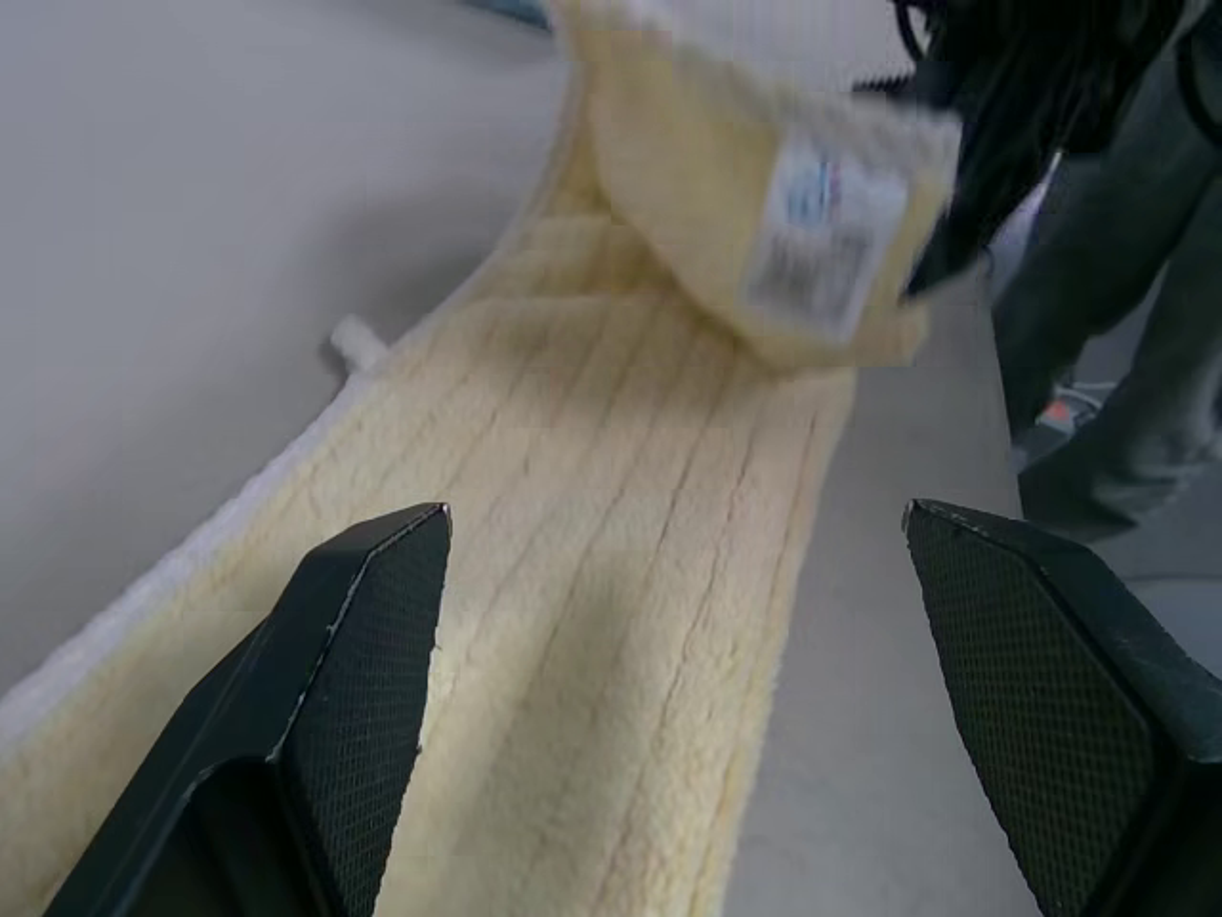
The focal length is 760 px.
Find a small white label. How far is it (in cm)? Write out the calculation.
Position in the image: (833, 214)
Edges: (785, 320), (851, 159)
Span in the image = sqrt((851 - 785)**2 + (320 - 159)**2) = 174 px
Actual span ~ 3.5 cm
Distance from the camera = focal length * actual span / span in the image = 760 * 3.5 / 174 = 15.3 cm
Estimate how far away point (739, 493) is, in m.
0.188
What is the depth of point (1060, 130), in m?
0.154
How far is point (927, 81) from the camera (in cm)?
16.0
